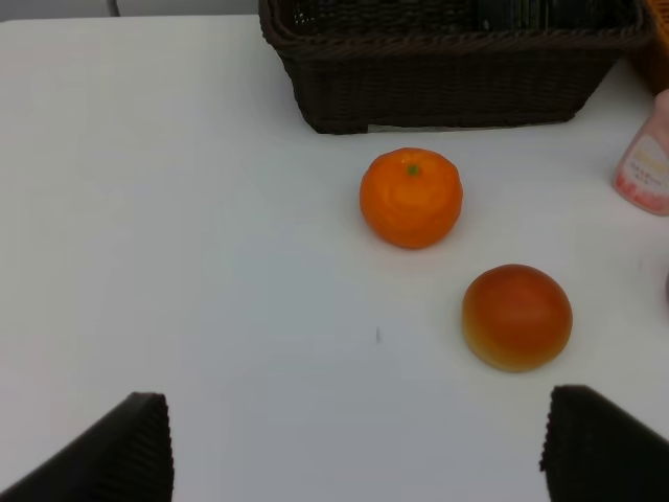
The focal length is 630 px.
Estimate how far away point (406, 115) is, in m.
0.49
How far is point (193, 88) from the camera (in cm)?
53.1
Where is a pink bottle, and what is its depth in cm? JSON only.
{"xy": [642, 175], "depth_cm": 44.0}
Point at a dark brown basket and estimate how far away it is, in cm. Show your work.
Position in the image: (405, 63)
Opposite edges: (284, 66), (609, 66)
Size in pixels = 609 - 284 = 325 px
Real size ≈ 23.0 cm
Depth = focal length · real size / size in pixels = 630 · 23.0 / 325 = 44.6 cm
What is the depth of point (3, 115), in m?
0.51
